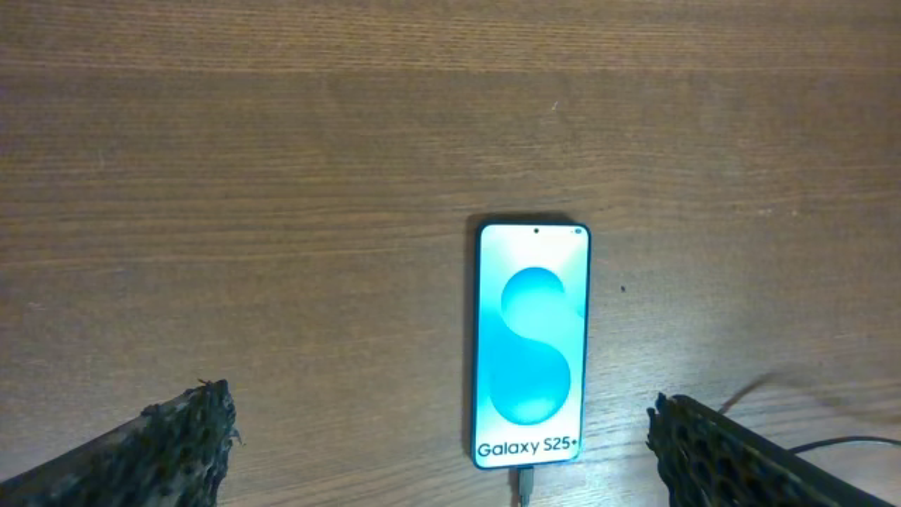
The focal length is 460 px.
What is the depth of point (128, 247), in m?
0.247
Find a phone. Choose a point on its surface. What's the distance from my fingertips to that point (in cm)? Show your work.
Where the fingertips would meet: at (446, 416), depth ≈ 9.5 cm
Phone: at (532, 255), depth ≈ 28.8 cm
Ahead = object depth - fingertip depth = 28.8 - 9.5 = 19.3 cm
Right of the fingertips ≈ 5.2 cm
Down from the fingertips ≈ -3.3 cm
Distance = √(ahead² + right² + down²) = √(19.3² + 5.2² + (-3.3)²) = 20.3 cm
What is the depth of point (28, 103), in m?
0.233
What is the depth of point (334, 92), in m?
0.265
